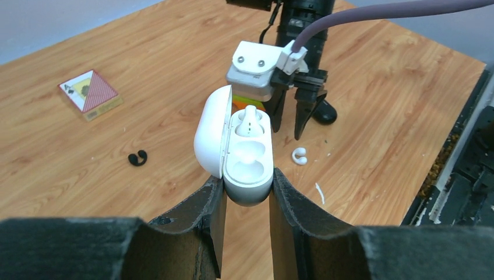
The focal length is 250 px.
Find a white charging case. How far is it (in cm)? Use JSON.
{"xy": [233, 157], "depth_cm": 12.2}
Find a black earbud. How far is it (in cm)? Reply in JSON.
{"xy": [133, 157], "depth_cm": 36.9}
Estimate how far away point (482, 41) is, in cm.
60.0
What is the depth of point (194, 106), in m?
0.448
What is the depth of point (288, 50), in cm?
19.4
